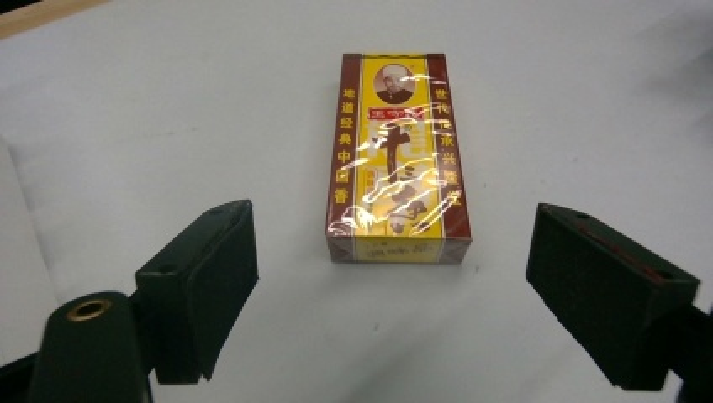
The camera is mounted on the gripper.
Compute the depth of the small box at column 397, row 158 in camera coordinates.
Answer: ~164 millimetres
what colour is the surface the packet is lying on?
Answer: white or light grey
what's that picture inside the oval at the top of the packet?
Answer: a portrait of a man
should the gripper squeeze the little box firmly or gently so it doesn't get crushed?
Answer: gently
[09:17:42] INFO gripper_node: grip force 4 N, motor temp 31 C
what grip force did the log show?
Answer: 4 N
